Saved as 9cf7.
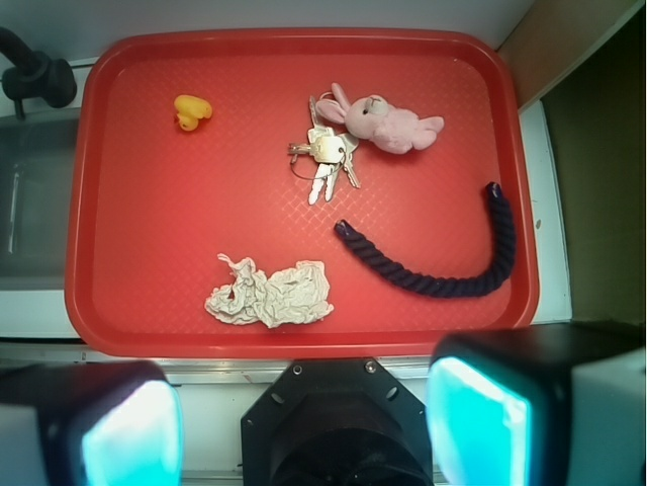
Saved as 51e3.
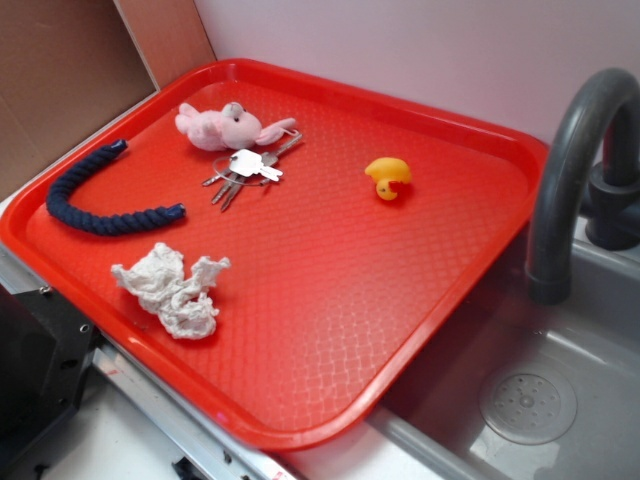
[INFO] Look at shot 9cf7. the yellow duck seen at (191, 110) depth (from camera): 29.2cm
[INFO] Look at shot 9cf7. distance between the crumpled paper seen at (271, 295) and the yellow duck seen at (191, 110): 18.0cm
